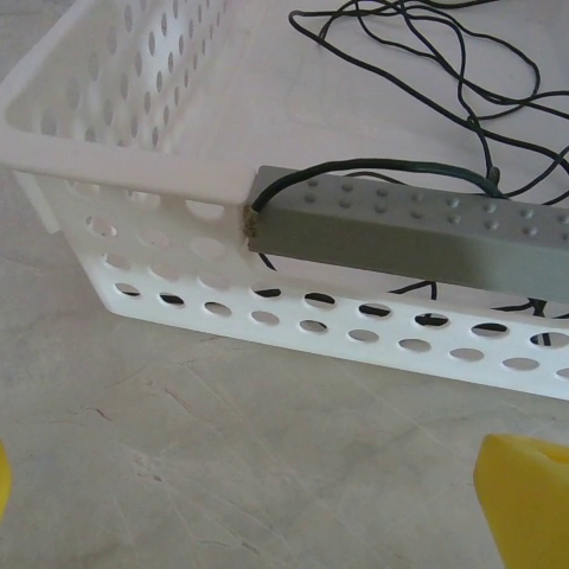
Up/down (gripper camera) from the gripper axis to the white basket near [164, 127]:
Up.
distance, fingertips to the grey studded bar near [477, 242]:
0.06 m.
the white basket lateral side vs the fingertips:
Left.
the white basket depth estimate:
0.20 m.
